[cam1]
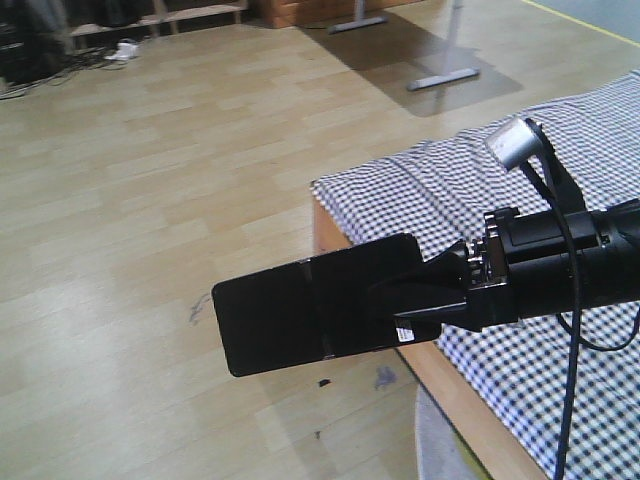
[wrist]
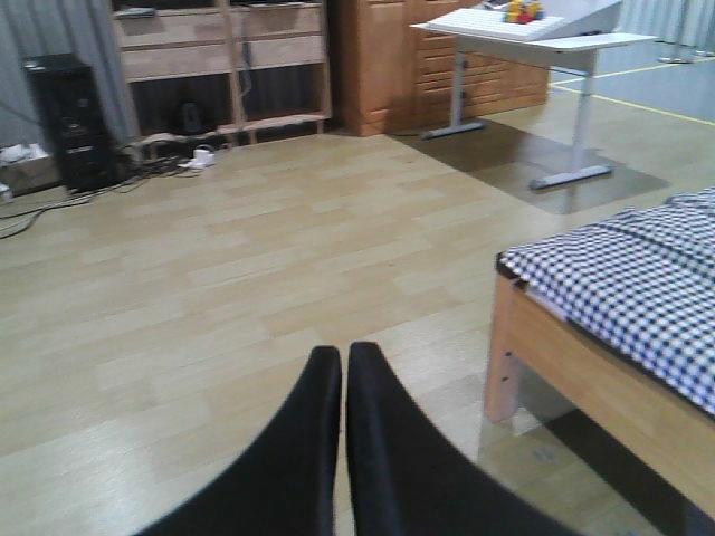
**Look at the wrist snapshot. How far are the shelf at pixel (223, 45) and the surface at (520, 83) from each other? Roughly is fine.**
2.1 meters

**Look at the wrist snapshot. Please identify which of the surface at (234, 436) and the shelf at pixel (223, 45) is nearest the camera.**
the surface at (234, 436)

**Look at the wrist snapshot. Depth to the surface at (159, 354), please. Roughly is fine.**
1.6 meters

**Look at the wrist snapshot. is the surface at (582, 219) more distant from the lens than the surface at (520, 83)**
no

